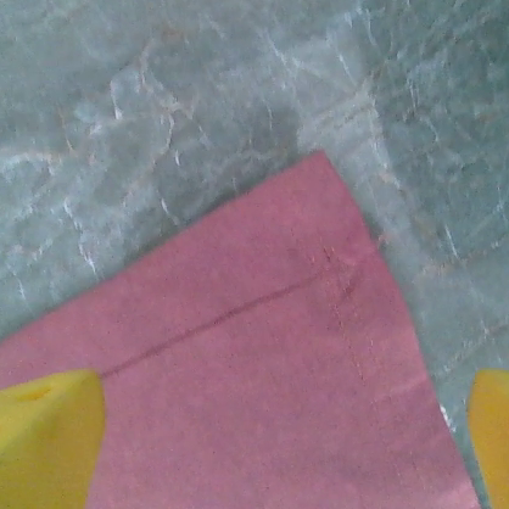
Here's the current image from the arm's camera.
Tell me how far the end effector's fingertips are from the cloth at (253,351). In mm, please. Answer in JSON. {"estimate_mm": 55}
